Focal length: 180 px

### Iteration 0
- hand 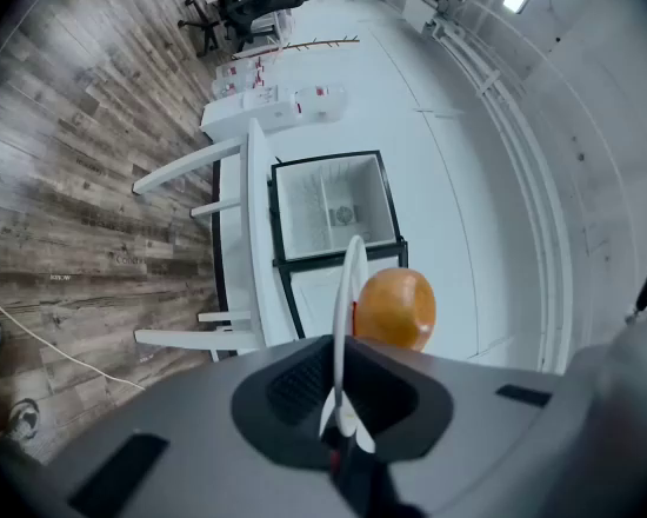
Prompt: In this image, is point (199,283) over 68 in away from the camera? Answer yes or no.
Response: No


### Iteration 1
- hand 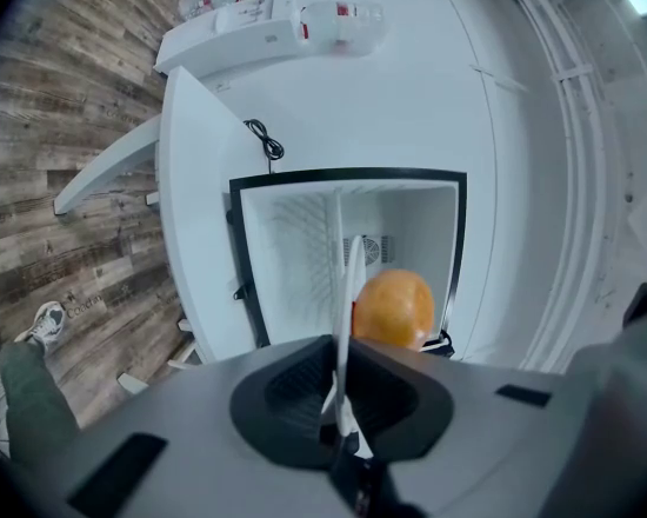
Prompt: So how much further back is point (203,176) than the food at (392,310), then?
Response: 5 in

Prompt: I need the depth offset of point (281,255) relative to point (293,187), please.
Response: 9 in

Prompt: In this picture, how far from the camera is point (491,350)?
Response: 49 in

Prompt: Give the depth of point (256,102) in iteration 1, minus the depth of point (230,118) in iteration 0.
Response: -20 in

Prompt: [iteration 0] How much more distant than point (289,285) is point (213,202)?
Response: 31 in

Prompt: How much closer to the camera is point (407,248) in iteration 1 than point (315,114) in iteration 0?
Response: 32 in

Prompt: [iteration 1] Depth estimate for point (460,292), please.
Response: 40 in

